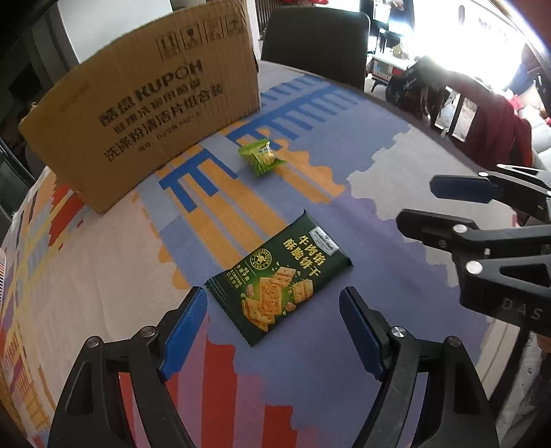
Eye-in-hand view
ok so point (384, 157) and point (370, 232), which one is further away from the camera in this shot
Answer in a sentence. Between point (384, 157) and point (370, 232), the greater distance from the camera belongs to point (384, 157).
Point (120, 202) or point (251, 270), farther from camera? Answer in a sentence. Of point (120, 202) and point (251, 270), the one sitting further away is point (120, 202).
Find the distance between point (205, 59) and the camera. Answer in a sentence. Relative to the camera, point (205, 59) sits at a depth of 5.4 inches.
How far is point (281, 163) from where the picture was taken? Answer in a sentence. Along the camera's viewing axis, point (281, 163) is 6.8 inches out.
How far is point (95, 277) from where the picture was taken? Answer in a sentence. Point (95, 277) is at a depth of 5.9 inches.
Distance, point (281, 163) to point (384, 157)? Answer in a sentence. The actual distance between point (281, 163) and point (384, 157) is close to 4.2 inches.
distance from point (95, 277) to point (120, 202)? Answer in a sentence. The distance of point (95, 277) from point (120, 202) is about 3.4 inches.
